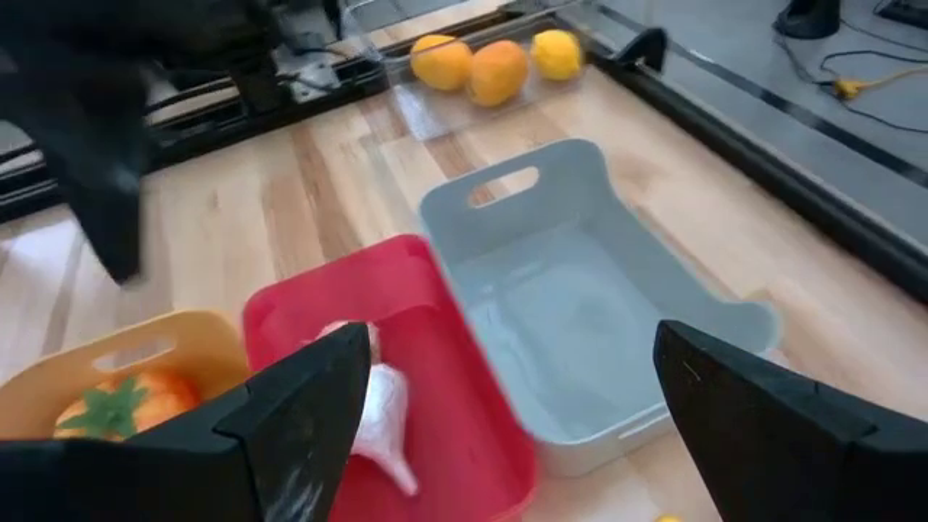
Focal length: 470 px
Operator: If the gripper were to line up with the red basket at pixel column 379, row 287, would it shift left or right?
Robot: left
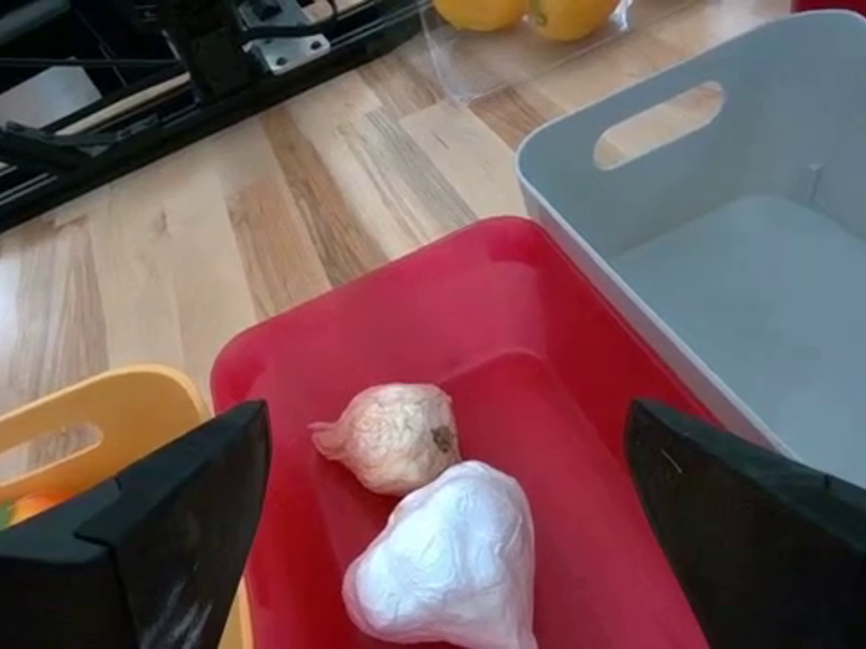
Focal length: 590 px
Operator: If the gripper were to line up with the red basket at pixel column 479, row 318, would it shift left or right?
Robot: right
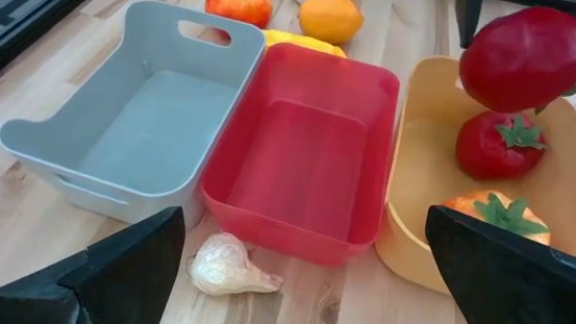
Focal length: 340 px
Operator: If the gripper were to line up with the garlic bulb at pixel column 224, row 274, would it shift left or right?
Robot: left
